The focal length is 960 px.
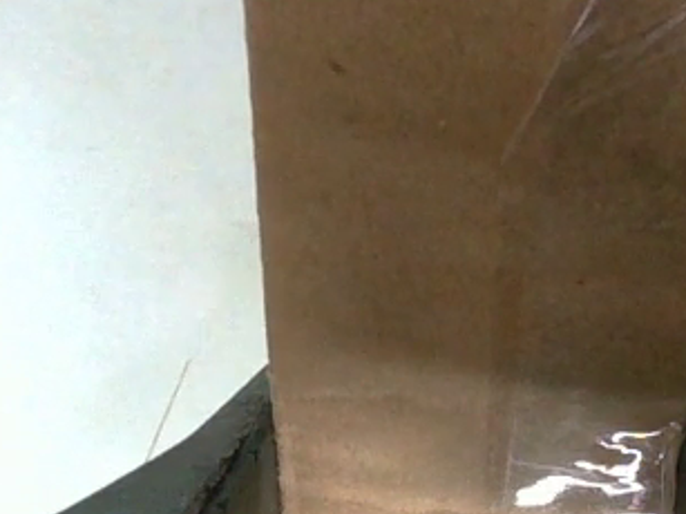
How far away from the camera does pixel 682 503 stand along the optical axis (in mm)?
86

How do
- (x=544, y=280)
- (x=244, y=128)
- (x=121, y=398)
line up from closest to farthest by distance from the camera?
(x=544, y=280) < (x=244, y=128) < (x=121, y=398)

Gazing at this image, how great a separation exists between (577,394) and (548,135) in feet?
0.105

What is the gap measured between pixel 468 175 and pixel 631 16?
0.84 inches

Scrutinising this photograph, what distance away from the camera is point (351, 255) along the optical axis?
0.098 meters

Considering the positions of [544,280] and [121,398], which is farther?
[121,398]

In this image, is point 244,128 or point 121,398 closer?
point 244,128

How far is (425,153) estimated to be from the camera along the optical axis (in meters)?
0.091

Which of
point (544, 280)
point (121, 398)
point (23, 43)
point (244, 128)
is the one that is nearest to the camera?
point (544, 280)

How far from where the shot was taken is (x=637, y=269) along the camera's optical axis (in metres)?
0.095

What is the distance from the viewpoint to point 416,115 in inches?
3.51

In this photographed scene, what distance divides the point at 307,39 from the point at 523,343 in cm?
3.9

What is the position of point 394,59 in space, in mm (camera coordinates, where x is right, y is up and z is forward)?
(5, 18, 86)

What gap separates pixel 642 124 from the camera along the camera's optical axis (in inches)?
3.41

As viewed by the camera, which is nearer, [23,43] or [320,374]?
[320,374]

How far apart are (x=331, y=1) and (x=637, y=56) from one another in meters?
0.027

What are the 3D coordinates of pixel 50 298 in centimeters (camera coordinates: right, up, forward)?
(-6.5, -0.9, 22.9)

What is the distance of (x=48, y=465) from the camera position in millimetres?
251

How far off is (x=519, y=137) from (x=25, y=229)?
155 millimetres

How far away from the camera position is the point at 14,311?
228 millimetres

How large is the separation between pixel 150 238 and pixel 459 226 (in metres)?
0.145

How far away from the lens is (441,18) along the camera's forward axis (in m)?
0.084

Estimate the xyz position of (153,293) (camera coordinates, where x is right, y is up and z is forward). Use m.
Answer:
(-0.044, -0.009, 0.237)
